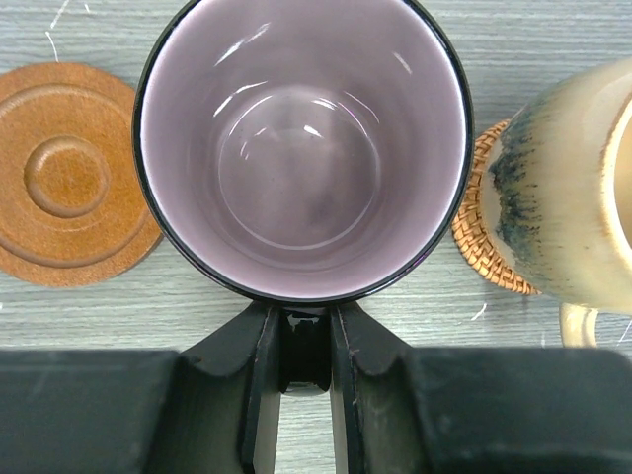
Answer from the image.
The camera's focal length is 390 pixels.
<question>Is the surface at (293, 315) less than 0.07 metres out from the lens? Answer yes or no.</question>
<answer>No</answer>
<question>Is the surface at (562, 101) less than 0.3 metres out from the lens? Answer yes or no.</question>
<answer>Yes</answer>
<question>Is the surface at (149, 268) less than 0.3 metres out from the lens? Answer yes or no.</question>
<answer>Yes</answer>
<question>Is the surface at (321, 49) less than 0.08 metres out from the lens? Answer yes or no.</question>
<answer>No</answer>
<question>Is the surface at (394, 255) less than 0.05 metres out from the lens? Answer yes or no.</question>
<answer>No</answer>
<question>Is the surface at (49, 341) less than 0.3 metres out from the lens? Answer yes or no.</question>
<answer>Yes</answer>
